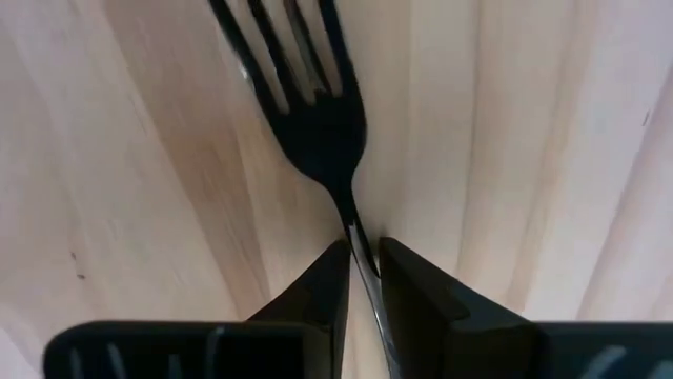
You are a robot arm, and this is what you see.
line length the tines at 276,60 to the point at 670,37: 0.099 meters
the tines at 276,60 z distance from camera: 0.081 meters
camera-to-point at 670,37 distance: 0.085 meters
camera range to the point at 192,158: 0.092 meters
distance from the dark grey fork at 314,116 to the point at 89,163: 0.063 meters
